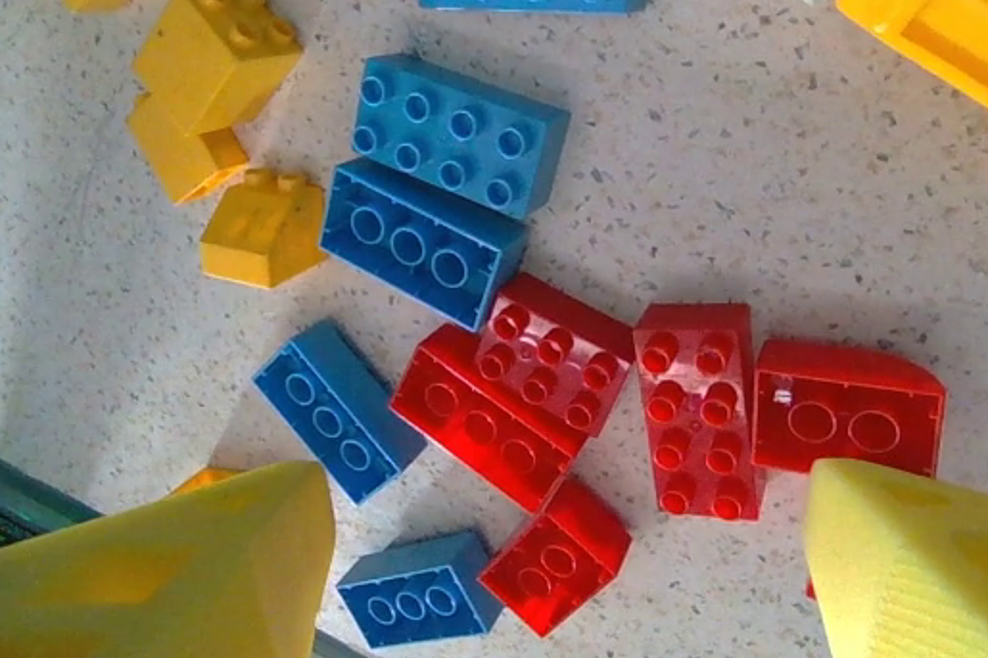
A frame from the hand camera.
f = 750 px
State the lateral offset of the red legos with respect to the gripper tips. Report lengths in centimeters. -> Right 4.0 cm.
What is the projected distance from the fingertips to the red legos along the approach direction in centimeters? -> ~10.7 cm.
